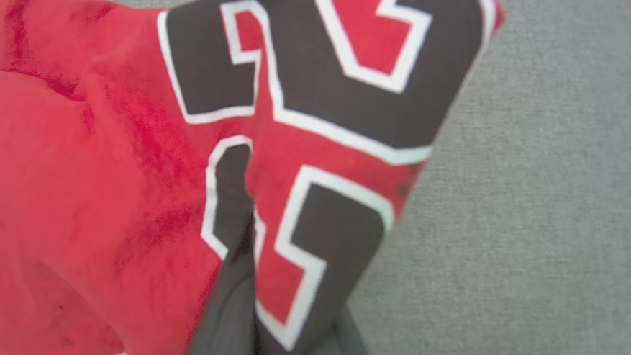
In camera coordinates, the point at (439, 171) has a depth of 18.3 cm.
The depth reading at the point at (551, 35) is 21.3 cm.
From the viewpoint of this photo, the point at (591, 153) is 19.6 cm away.
